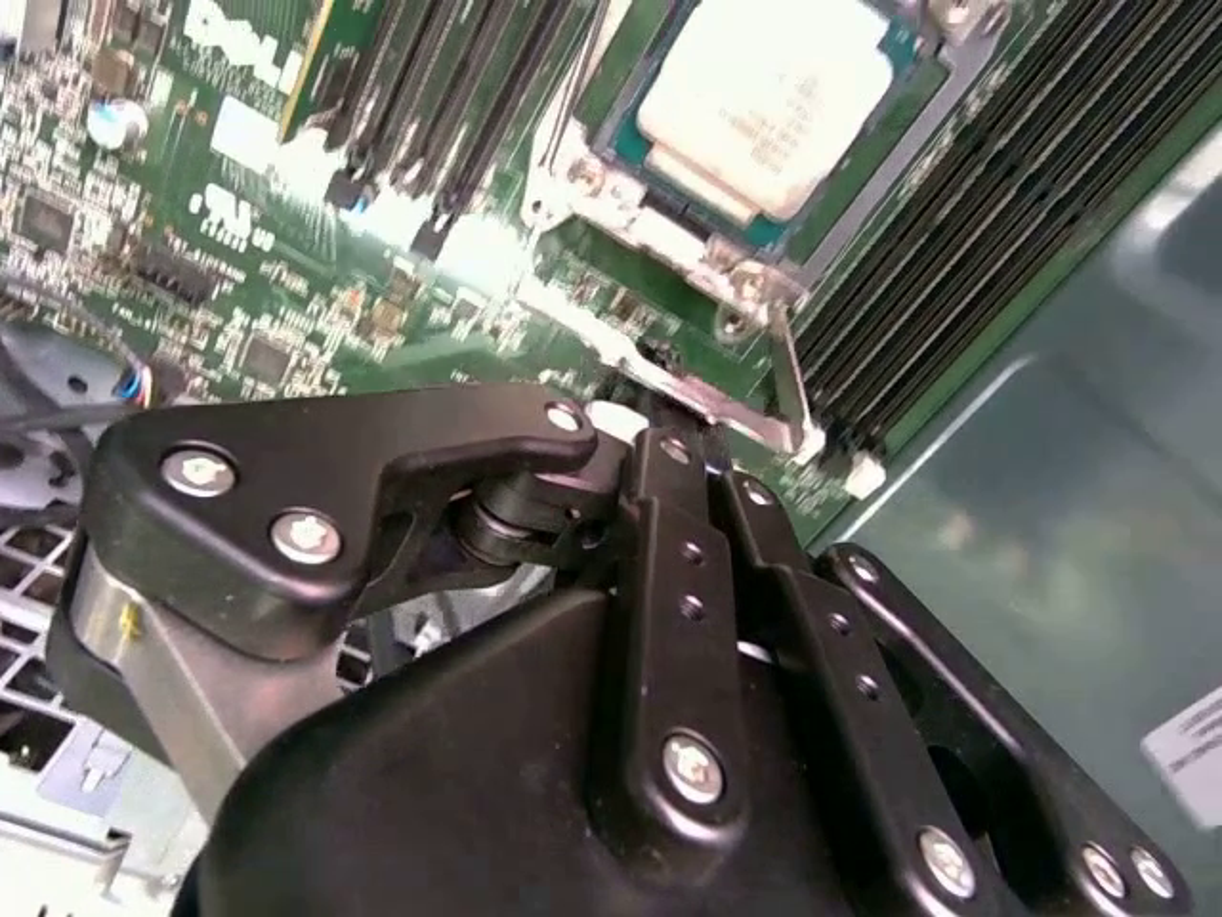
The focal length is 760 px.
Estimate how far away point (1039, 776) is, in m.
0.09
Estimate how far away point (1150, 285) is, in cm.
16.8
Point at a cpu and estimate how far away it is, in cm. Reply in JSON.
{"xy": [776, 86], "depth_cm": 15.9}
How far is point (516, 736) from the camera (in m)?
0.07
